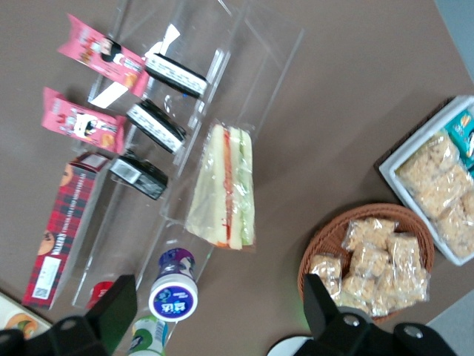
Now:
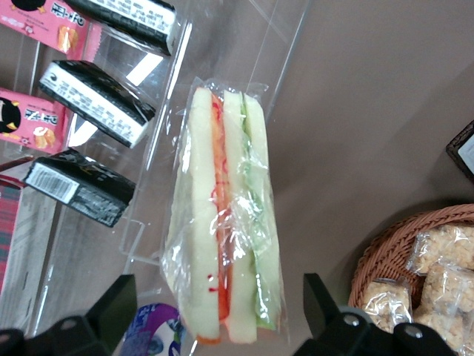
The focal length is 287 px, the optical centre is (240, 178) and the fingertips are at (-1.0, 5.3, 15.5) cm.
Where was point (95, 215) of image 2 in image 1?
[147, 192]
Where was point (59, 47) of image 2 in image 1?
[125, 85]
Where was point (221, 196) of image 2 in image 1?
[228, 184]
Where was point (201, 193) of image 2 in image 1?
[218, 182]
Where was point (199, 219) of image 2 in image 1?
[218, 194]
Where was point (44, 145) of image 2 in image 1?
[105, 145]
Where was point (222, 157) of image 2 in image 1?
[229, 164]
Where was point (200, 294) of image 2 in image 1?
[218, 225]
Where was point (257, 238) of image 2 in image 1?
[244, 205]
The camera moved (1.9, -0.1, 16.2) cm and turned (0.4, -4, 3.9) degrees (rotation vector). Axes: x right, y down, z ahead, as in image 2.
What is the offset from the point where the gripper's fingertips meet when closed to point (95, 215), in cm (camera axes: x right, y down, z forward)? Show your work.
Match in image 1: (147, 192)
Lens distortion: small
Without the rotation = (147, 192) rotated by (-0.4, 4, -3.9) degrees = (170, 199)
Shift in x = 170 - 95 = 75 px
Pixels from centre = 170 - 240 = -70 px
Depth = (focal length · move right - pixels from centre · move ahead) / shift = (287 · 1.9 - (-70) · 16.2) / 75 = (545.3 - (-1134)) / 75 = 1679.3 / 75 = 22.4 cm
Right of the camera = (x - centre x) · depth / focal length = (95 - 240) · 22.4 / 287 = -11.3 cm
Down from the camera = (y - centre y) · depth / focal length = (215 - 178) · 22.4 / 287 = 2.9 cm
From the fingertips = (right, down, depth) - fingertips = (-11.3, 2.9, 22.4) - (-1.0, 5.3, 15.5) = (-10.3, -2.4, 6.9) cm
If I closed now, would that point be between the fingertips? no
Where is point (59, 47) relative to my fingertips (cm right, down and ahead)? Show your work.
Match in image 1: (125, 85)
Lens distortion: small
Without the rotation = (125, 85) rotated by (-0.4, 4, -3.9) degrees = (142, 97)
Shift in x = 142 - 59 = 83 px
Pixels from centre = 142 - 240 = -98 px
Depth = (focal length · move right - pixels from centre · move ahead) / shift = (287 · 1.9 - (-98) · 16.2) / 83 = (545.3 - (-1587.6)) / 83 = 2132.9 / 83 = 25.7 cm
Right of the camera ≈ -16.4 cm
Down from the camera ≈ -11.9 cm
From the fingertips = (right, down, depth) - fingertips = (-16.4, -11.9, 25.7) - (-1.0, 5.3, 15.5) = (-15.4, -17.2, 10.2) cm
If I closed now, would that point be between the fingertips? no
